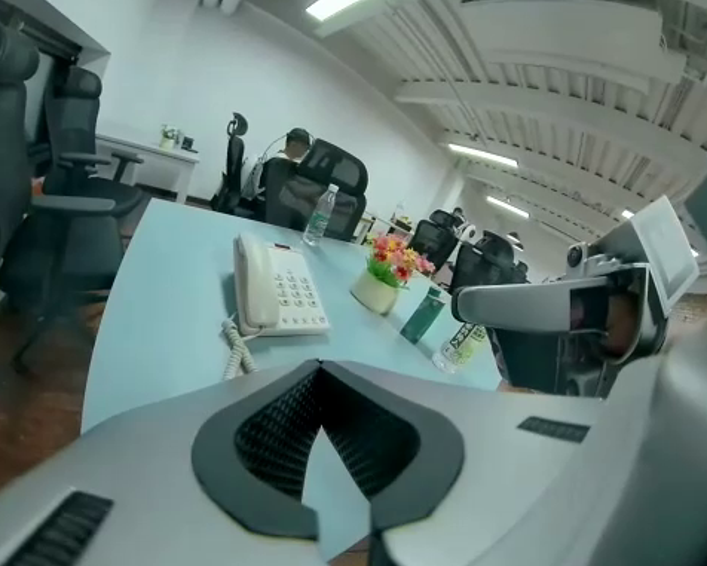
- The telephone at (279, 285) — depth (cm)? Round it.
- 39 cm
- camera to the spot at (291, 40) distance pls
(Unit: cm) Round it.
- 172 cm
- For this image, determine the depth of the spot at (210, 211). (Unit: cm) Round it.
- 59 cm
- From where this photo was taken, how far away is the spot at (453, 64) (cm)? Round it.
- 202 cm
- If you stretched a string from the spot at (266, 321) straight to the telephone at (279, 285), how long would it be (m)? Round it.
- 0.08 m
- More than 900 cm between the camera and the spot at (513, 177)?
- Nope
